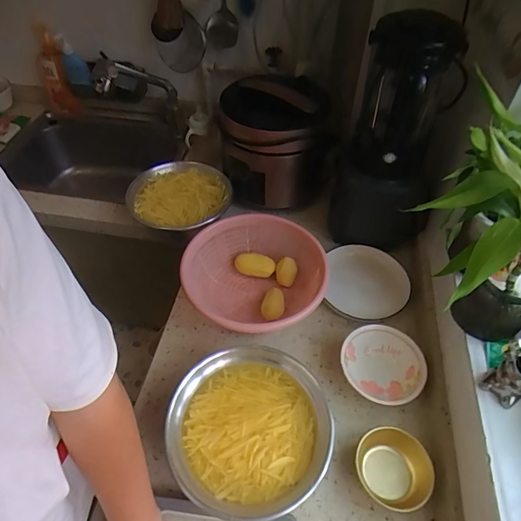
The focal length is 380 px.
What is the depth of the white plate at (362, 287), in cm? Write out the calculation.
Endpoints: (326, 287), (411, 287)
Real size ≈ 18.8 cm
Size in the image = 411 - 326 = 85 px
Distance = focal length * real size / size in the image = 380 * 18.8 / 85 = 84.0 cm
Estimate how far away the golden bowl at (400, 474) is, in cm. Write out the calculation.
Endpoints: (395, 427), (395, 511)
Real size ≈ 13.4 cm
Size in the image = 511 - 427 = 84 px
Distance = focal length * real size / size in the image = 380 * 13.4 / 84 = 60.6 cm
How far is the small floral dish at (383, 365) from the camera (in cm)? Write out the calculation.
Endpoints: (340, 364), (426, 364)
Real size ≈ 16.1 cm
Size in the image = 426 - 340 = 86 px
Distance = focal length * real size / size in the image = 380 * 16.1 / 86 = 71.1 cm
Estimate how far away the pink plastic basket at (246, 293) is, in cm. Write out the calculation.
Endpoints: (179, 273), (328, 273)
Real size ≈ 30.7 cm
Size in the image = 328 - 179 = 149 px
Distance = focal length * real size / size in the image = 380 * 30.7 / 149 = 78.3 cm
